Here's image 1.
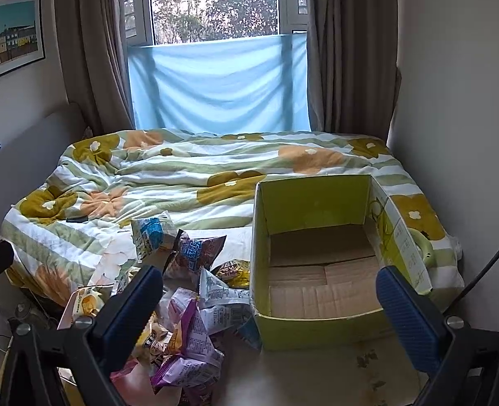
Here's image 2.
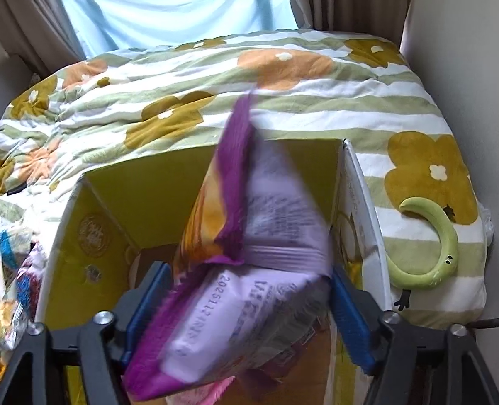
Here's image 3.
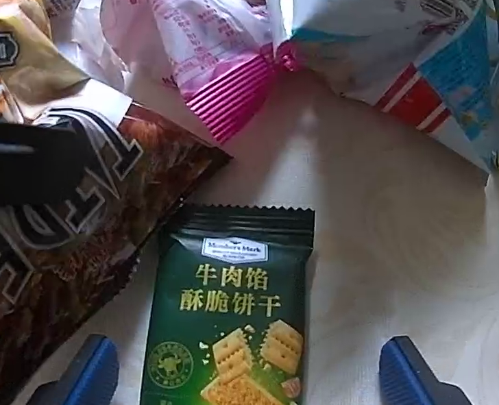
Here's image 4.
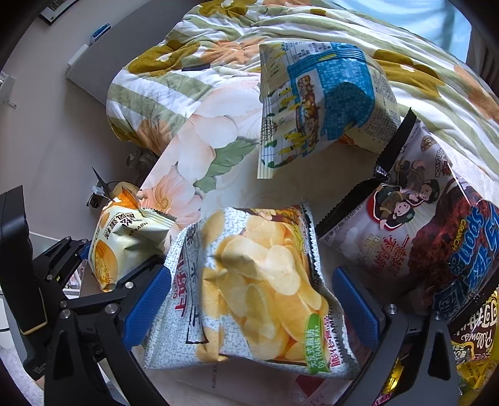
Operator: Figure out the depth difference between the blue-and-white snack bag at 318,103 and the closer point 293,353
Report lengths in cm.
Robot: 2.3 centimeters.
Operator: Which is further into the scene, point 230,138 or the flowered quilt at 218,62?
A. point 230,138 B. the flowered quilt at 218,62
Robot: B
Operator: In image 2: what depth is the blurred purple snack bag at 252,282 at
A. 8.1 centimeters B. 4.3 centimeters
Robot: A
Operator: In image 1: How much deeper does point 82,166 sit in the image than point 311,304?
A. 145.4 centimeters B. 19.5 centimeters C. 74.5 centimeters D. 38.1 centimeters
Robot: C
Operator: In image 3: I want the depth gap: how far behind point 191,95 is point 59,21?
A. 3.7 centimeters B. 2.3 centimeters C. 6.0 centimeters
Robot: A
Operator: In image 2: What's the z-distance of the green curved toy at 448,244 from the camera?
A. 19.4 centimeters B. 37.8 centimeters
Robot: B
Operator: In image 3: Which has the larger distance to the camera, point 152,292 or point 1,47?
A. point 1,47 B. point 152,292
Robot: B
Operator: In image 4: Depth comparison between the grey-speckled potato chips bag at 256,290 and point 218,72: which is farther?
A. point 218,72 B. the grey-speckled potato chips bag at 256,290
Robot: A
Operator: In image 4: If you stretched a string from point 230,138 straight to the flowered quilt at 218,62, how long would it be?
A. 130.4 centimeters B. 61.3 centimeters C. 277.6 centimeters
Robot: B
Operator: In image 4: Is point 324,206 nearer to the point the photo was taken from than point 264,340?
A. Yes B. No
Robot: B
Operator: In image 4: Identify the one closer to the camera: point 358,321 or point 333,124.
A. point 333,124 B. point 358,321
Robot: B
